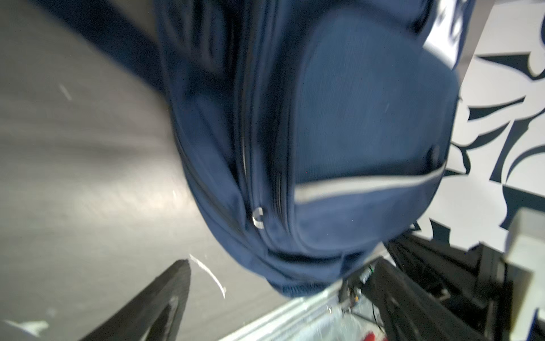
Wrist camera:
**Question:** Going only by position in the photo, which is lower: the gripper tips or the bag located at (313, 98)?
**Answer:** The gripper tips

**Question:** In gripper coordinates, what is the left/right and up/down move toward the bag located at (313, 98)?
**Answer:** Right by 2.0 centimetres / up by 7.1 centimetres

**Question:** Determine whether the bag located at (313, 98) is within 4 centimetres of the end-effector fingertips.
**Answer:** No

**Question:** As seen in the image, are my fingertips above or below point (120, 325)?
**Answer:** Above

